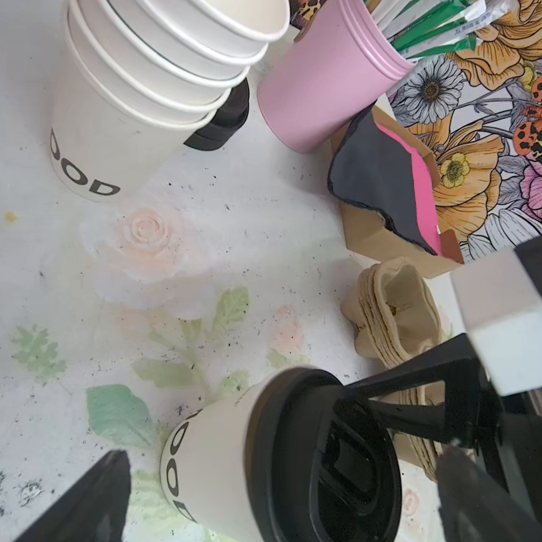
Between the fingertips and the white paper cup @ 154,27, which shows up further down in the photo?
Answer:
The fingertips are further down in the photo.
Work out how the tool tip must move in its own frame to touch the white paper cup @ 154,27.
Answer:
The TCP reaches the white paper cup @ 154,27 after a tool-frame translation of 2.3 inches to the left, 4.1 inches up and 4.8 inches forward.
